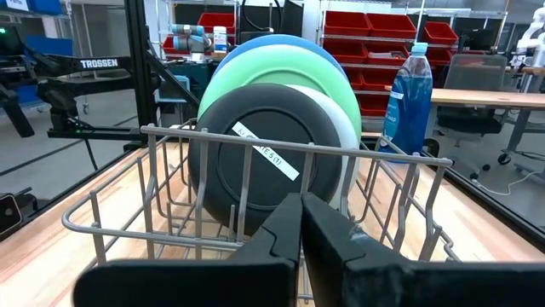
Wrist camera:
Input: Less than 0.4 m between the lens and point [155, 109]?
Output: nope
Input: Determine whether point [444, 259] is positioned at a distance of less than 0.2 m from the camera.
Output: nope
Input: depth of point [488, 183]
I need it in metres. Reply in plain English.
Output: Looking through the camera, point [488, 183] is about 2.46 m away.
Input: Please tell me the depth of point [215, 40] as seen from the camera. I need it in metres. Reply in plain English.
Output: The z-distance from the camera to point [215, 40] is 2.26 m.
Input: Estimate how far from the lens point [330, 24] is. I need it in metres. Reply in plain English.
Output: Relative to the camera, point [330, 24] sits at a depth of 3.20 m.
Input: how far away is point [186, 55] from the camera in this shot
I need it in metres. Reply in plain English.
Output: The distance between the lens and point [186, 55] is 2.32 m.
Input: Depth reading at point [473, 41] in metres? Reply in plain English.
Output: Seen from the camera, point [473, 41] lies at a depth of 3.48 m.
